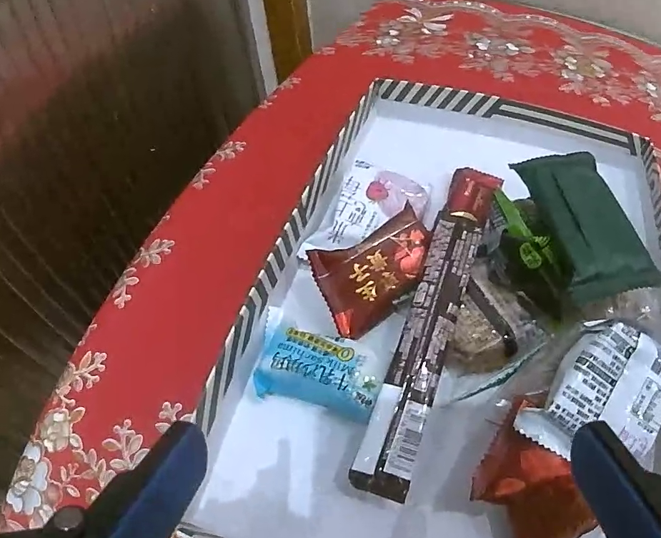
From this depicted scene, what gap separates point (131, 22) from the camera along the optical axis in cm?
41.9

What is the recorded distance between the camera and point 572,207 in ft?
0.627

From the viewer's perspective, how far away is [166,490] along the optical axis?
3.31 inches

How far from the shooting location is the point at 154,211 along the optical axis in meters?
0.566

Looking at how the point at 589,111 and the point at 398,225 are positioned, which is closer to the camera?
the point at 398,225

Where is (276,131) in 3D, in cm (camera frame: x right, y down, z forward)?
(-4.6, -11.3, 35.2)

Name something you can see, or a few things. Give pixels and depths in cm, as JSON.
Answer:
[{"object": "green packet", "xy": [579, 227], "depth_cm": 18.4}, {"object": "tray", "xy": [266, 284], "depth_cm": 22.5}, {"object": "long dark bar", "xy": [430, 320], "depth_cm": 19.6}]

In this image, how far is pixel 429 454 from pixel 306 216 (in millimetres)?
148

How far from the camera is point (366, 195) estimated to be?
260mm

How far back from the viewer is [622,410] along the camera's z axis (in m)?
0.139

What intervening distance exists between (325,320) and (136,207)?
399 millimetres

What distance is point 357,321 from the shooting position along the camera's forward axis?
22.3 centimetres

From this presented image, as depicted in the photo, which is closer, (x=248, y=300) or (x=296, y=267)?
(x=248, y=300)

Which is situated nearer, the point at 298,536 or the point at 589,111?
the point at 298,536

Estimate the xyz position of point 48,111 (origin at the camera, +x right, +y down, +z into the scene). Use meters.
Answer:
(-0.293, -0.163, 0.363)

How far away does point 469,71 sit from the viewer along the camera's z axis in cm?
39.2

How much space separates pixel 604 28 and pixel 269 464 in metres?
0.683

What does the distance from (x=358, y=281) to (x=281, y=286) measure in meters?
0.047
